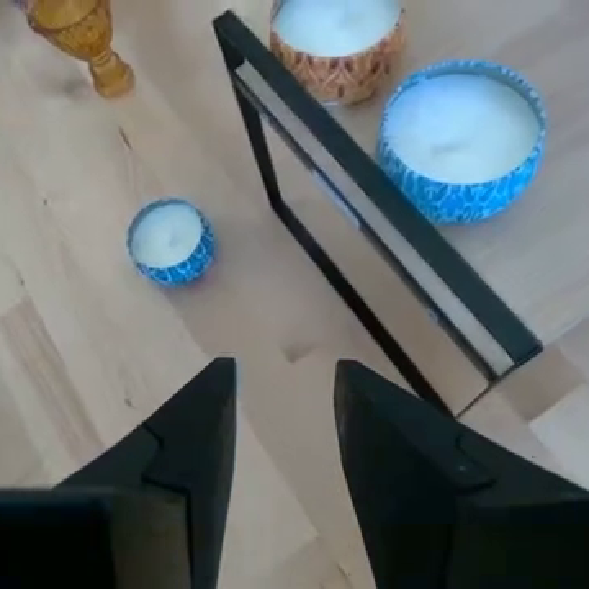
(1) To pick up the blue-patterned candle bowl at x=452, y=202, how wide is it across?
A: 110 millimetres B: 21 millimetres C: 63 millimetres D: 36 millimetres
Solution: C: 63 millimetres
